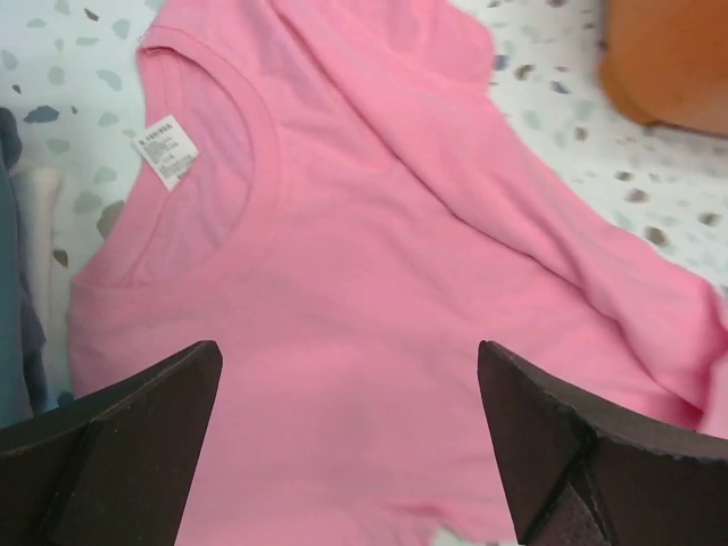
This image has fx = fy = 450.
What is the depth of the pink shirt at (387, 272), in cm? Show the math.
Actual size ≈ 45.6 cm
Endpoints: (82, 272), (687, 272)
Apparent size = 687 − 82 = 605 px
Depth = focal length × actual size ÷ apparent size = 450 × 45.6 ÷ 605 = 33.9 cm
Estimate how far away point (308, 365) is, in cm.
29.5
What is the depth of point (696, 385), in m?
0.342
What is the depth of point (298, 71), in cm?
31.7
